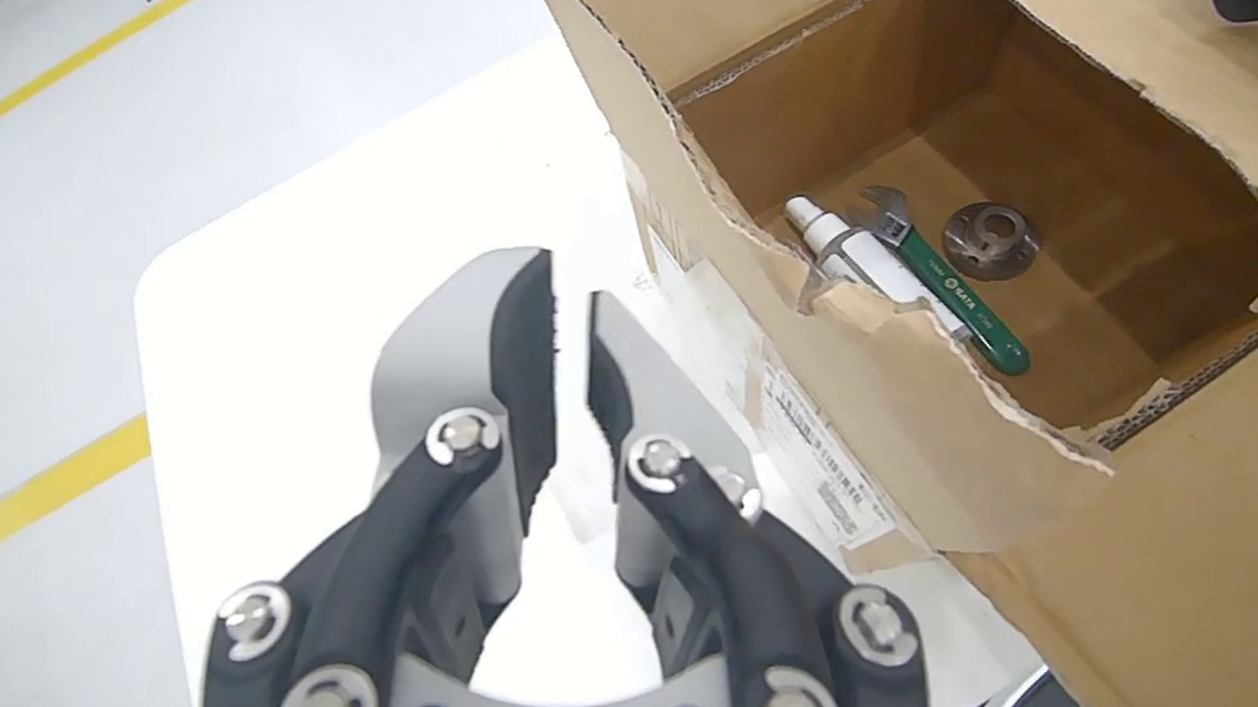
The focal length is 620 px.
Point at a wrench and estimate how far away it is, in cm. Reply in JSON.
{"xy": [889, 220], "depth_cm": 42.0}
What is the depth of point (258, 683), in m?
0.067
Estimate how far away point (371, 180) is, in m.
0.564
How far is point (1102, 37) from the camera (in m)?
0.270
